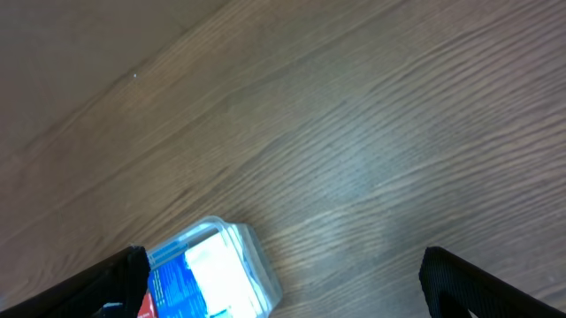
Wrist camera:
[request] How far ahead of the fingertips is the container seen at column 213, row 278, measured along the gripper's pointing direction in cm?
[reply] about 18.9 cm
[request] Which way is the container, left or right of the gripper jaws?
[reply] left
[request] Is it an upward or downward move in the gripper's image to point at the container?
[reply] down
